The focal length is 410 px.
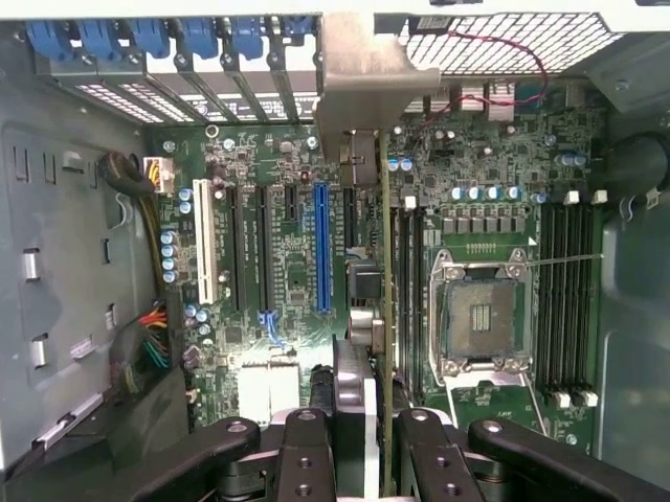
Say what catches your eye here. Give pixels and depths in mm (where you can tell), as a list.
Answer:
- motherboard (283, 241): 295 mm
- gpu (361, 115)

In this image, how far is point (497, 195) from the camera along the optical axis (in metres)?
0.289

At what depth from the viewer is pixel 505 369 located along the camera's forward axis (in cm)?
30.4

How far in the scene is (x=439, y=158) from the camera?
29.2cm

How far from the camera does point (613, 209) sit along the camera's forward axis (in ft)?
0.948

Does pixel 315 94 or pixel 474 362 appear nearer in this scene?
pixel 315 94

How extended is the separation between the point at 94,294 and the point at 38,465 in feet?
0.284

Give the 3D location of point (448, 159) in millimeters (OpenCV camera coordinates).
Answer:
(81, -69, 293)

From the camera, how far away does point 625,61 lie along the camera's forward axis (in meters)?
0.213

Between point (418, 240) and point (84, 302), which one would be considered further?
point (418, 240)

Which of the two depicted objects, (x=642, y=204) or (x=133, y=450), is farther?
(x=642, y=204)

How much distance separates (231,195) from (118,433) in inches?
6.25

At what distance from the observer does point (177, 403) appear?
26.9cm

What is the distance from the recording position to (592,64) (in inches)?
9.12

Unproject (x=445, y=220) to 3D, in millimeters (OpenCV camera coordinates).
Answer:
(79, -25, 292)

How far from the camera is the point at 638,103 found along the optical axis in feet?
0.754

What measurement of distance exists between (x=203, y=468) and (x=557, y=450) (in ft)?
0.250

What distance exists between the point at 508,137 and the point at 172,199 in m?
0.243
